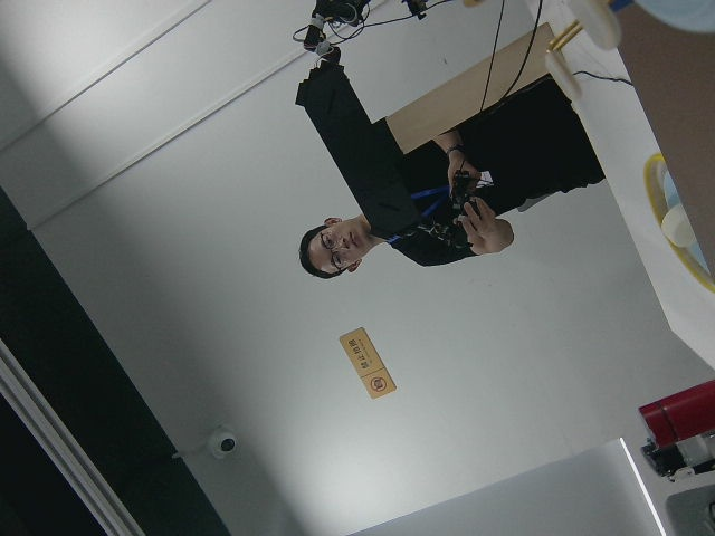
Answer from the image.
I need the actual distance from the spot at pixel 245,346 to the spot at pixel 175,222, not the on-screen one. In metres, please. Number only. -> 0.757
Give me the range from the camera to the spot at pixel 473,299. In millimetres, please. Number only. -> 2622
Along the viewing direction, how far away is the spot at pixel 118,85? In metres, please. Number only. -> 2.554
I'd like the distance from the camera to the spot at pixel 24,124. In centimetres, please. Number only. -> 266.0
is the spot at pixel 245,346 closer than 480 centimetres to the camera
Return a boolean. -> true
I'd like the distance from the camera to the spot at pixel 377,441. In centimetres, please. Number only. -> 286.9
